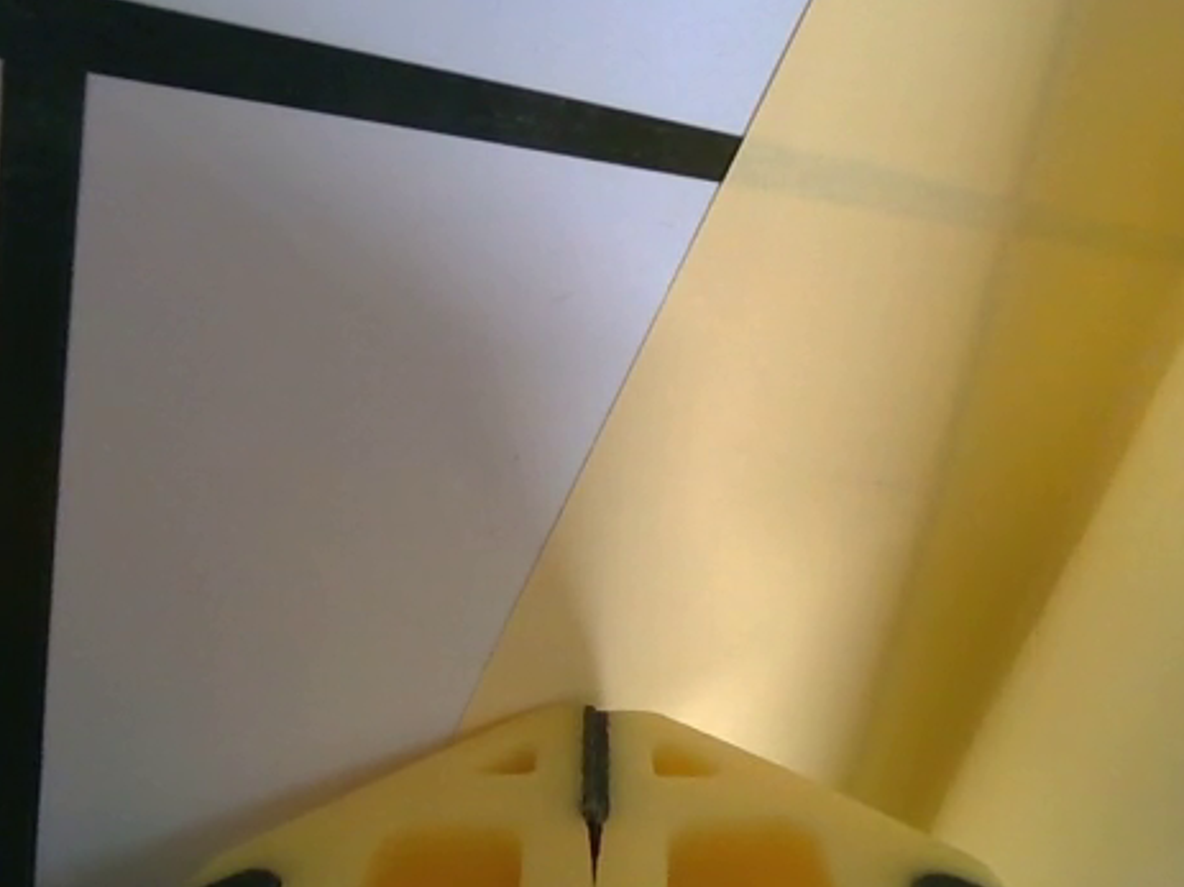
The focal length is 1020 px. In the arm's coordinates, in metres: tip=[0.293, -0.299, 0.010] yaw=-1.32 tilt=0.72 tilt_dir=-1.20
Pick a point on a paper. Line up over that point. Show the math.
Paper: at (996, 410)
Spot straight below the gripper: (583, 749)
Error right in the image ≈ 0.066 m
Error up in the image ≈ 0.017 m
Image right, in the arm's axes = (cos(yaw), sin(yaw)) = (cos(-1.32), sin(-1.32)) = (0.248, -0.969)
Image up, in the arm's axes = (-sin(yaw), cos(yaw)) = (0.969, 0.248)
Move = error right × image right + error up × image up = 0.066 × (0.248, -0.969) + 0.017 × (0.969, 0.248) = (0.033, -0.060) m
Target = tip + move = (0.293, -0.299) + (0.033, -0.060) = (0.326, -0.359) m
Length of the move = √(0.033² + (-0.060)²) = 0.068 m
Lined up before moving (within 0.02 m)? 0.068 ≥ 0.02, so no
